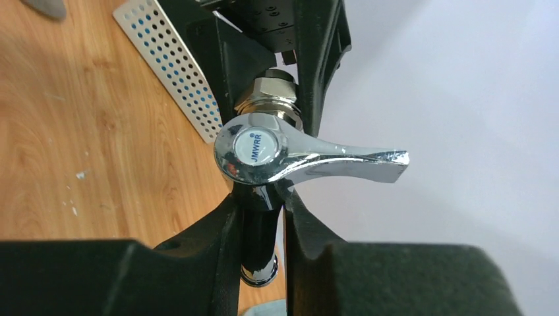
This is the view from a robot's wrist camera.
Compared with the fingertips, the curved silver metal tap @ [266, 154] sits off to the side by 0.1 inches right.
The depth of the curved silver metal tap @ [266, 154] is 3.9 inches.
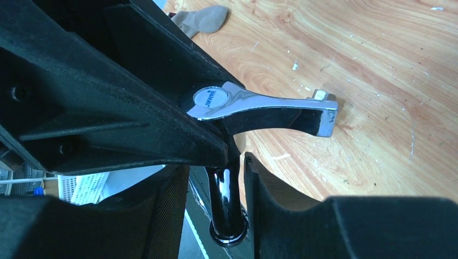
Compared with the fingertips, the beige sock @ [204, 21] sits off to the side by 1.7 inches left.
The depth of the beige sock @ [204, 21] is 19.3 inches.
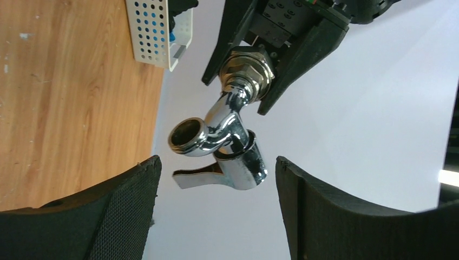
The depth of the curved silver metal tap @ [217, 135] is 5.0 inches.
